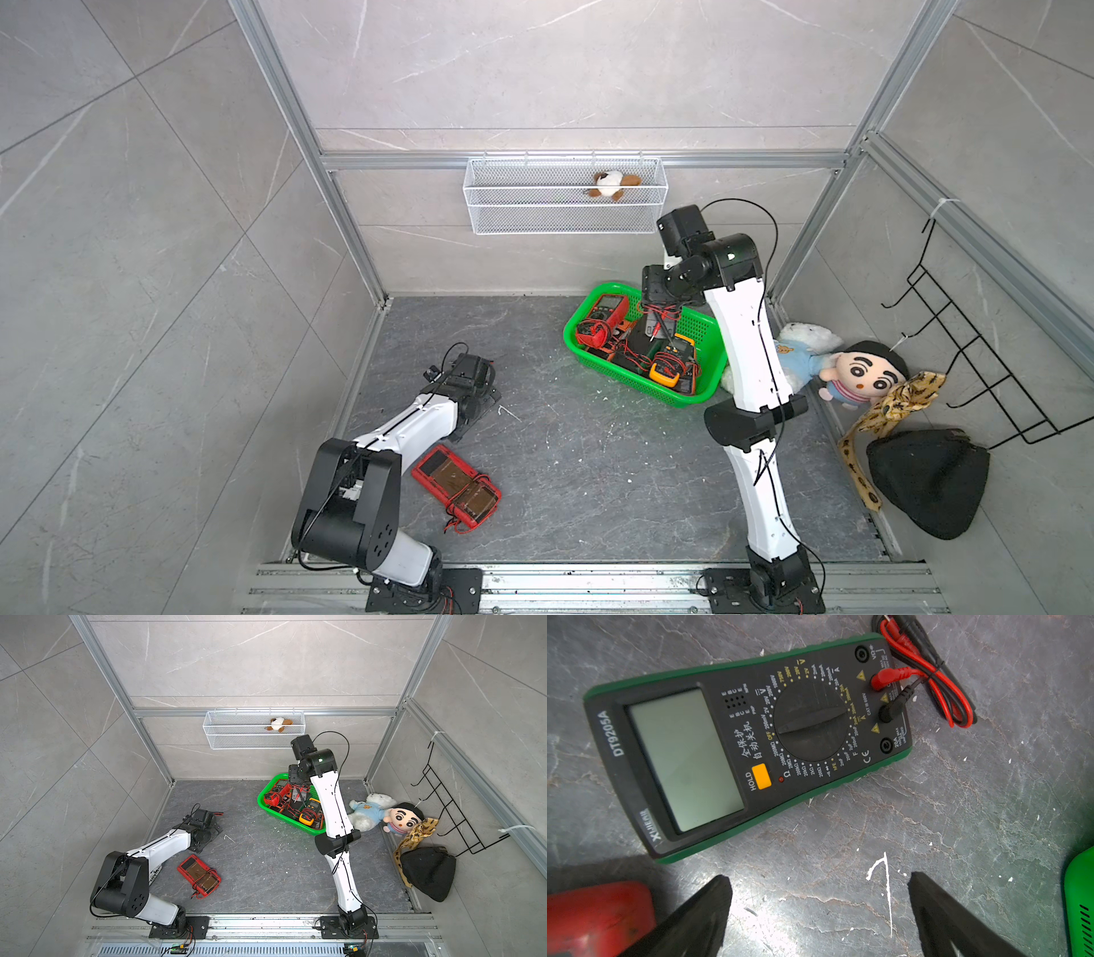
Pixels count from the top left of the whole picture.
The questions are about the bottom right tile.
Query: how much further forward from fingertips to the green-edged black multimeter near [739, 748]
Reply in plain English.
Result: The forward offset of the green-edged black multimeter near [739, 748] from the gripper's fingertips along the approach axis is 36 mm.
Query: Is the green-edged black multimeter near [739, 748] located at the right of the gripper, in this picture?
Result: No.
